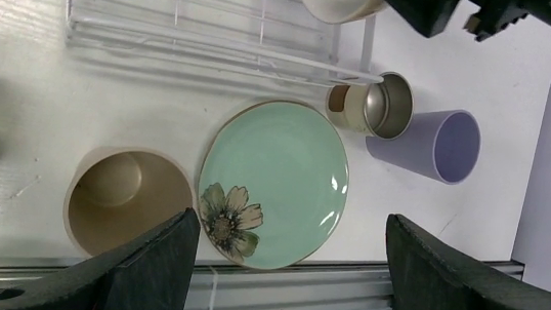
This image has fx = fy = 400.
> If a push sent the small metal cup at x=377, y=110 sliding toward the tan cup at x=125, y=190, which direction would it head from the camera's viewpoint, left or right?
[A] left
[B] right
A
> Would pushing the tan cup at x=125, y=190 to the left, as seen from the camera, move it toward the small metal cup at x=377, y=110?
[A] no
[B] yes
A
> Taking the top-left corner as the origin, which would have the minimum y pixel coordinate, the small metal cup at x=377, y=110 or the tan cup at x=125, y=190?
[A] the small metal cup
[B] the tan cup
A
